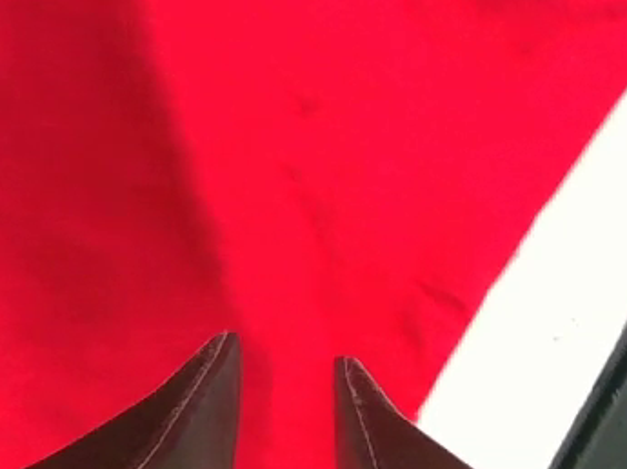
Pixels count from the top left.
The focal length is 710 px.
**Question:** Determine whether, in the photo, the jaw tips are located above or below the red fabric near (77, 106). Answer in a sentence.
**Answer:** In the photo, the jaw tips are below the red fabric near (77, 106).

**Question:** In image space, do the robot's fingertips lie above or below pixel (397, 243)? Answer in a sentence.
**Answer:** In the 2D image, the robot's fingertips are below pixel (397, 243).

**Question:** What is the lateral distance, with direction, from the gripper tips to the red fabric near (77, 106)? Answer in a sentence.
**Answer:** I'd say 4.6 cm to the left.

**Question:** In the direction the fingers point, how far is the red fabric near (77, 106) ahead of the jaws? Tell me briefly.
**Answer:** 5.3 cm or so.

